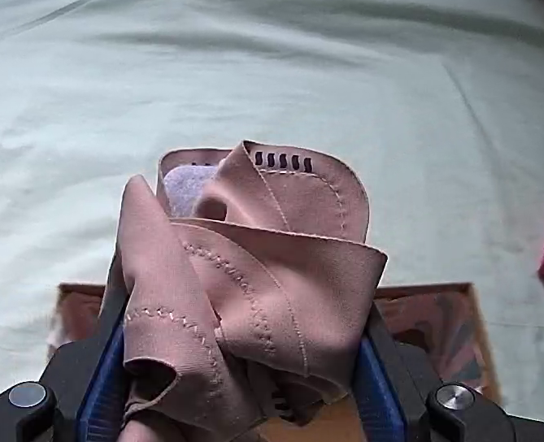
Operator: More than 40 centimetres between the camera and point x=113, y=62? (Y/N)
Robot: Y
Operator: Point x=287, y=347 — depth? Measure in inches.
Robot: ~3.8 inches
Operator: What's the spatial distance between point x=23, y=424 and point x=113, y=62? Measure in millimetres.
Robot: ~550 millimetres
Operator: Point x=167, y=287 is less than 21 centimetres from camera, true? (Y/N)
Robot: Y
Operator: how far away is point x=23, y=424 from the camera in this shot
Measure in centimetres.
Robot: ~6.8 centimetres
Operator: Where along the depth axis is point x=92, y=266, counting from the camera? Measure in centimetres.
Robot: ~42.1 centimetres
